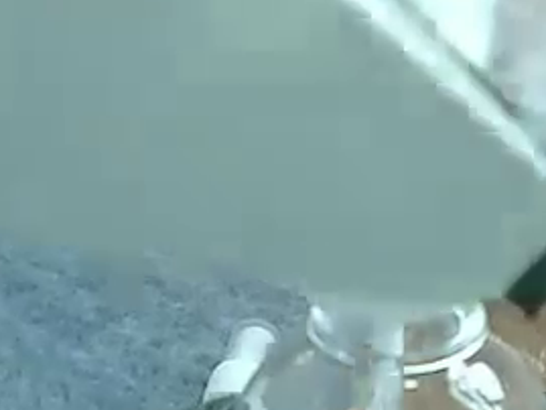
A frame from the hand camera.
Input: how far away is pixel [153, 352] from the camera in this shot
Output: 32.4 centimeters
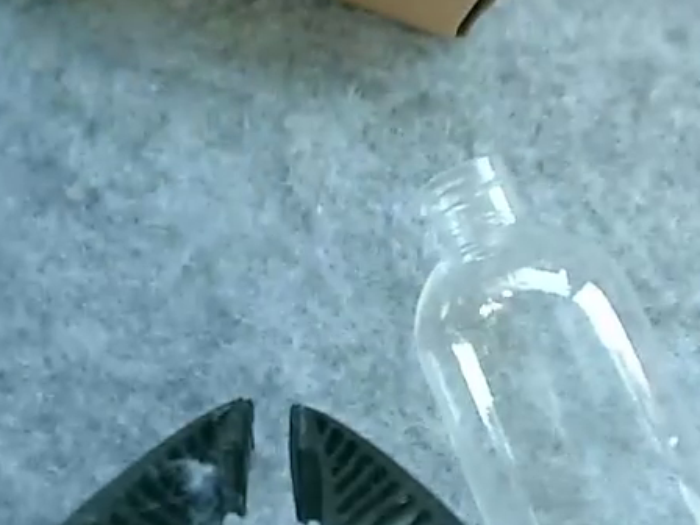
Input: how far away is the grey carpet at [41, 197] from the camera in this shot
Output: 14.0 centimeters
